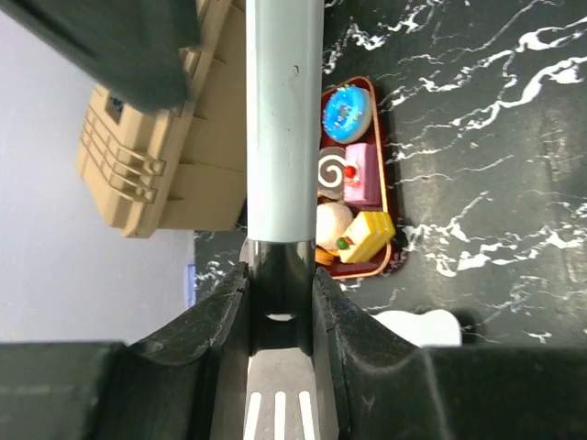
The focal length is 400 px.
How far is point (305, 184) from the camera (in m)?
0.120
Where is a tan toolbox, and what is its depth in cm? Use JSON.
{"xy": [161, 164], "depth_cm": 49.8}
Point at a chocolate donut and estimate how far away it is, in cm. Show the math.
Pixel: (331, 162)
Endpoints: (330, 198), (332, 147)
Apparent size = sqrt((332 - 330)^2 + (198 - 147)^2) = 51 px
Actual size: about 6.1 cm
Depth = focal length * actual size / apparent size = 400 * 6.1 / 51 = 47.8 cm
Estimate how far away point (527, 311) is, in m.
0.340
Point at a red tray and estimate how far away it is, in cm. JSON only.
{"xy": [342, 270], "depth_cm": 48.5}
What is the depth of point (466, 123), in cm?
39.5
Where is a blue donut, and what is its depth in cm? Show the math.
Pixel: (348, 107)
Endpoints: (336, 141), (358, 87)
Apparent size = sqrt((358 - 336)^2 + (141 - 87)^2) = 58 px
Actual size: about 6.6 cm
Depth = focal length * actual size / apparent size = 400 * 6.6 / 58 = 45.5 cm
